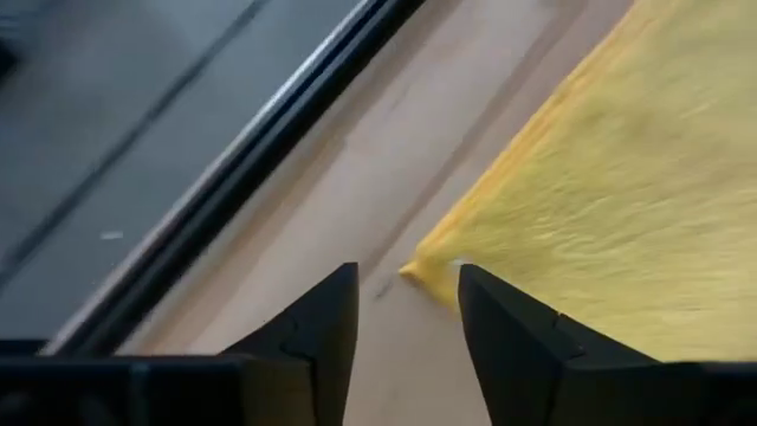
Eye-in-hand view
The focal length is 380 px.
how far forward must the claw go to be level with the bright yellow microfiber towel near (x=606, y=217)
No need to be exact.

0.08 m

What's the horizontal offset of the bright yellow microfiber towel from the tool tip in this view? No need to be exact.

0.10 m right

